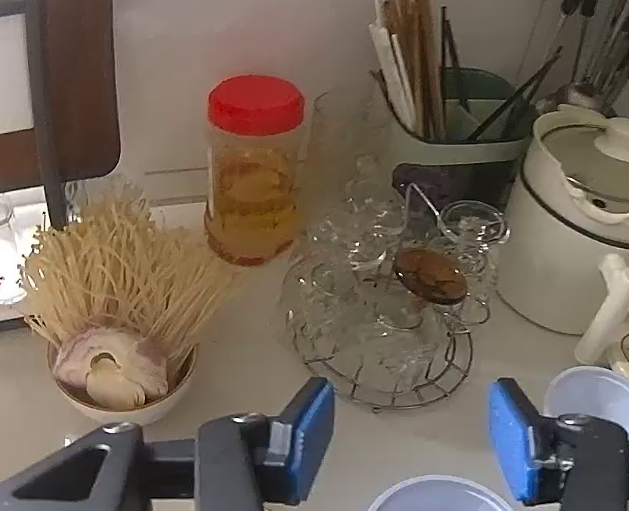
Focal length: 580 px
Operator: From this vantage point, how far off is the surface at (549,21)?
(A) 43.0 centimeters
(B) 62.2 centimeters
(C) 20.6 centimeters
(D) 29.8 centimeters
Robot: B
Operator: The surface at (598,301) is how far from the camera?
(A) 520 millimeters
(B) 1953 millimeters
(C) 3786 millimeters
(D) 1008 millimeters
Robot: A
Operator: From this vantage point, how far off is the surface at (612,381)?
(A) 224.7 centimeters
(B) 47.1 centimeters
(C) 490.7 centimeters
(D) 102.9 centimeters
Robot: B
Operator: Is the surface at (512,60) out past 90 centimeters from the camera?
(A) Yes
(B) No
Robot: B
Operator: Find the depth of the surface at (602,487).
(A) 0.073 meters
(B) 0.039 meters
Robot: A
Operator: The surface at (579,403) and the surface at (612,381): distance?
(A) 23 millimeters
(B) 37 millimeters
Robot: B
